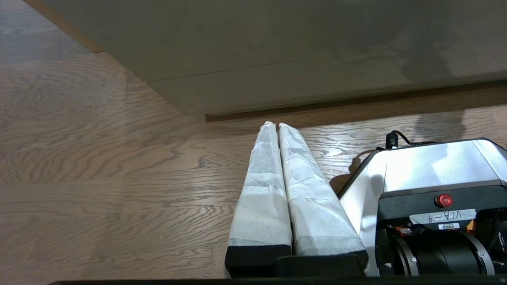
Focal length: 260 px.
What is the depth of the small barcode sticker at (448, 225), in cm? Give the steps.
True size ≈ 4.3 cm
Edges: (438, 227), (459, 225)
Size in the image = √((459 − 438)² + (227 − 225)²) = 21 px
Distance = focal length × true size / size in the image = 260 × 4.3 / 21 = 53.2 cm
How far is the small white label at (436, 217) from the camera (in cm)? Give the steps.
True size ≈ 13.4 cm
Edges: (410, 220), (475, 213)
Size in the image = √((475 − 410)² + (220 − 213)²) = 65 px
Distance = focal length × true size / size in the image = 260 × 13.4 / 65 = 53.6 cm
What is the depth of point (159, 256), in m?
0.861
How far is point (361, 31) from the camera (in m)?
0.463
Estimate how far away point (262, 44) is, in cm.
47.1
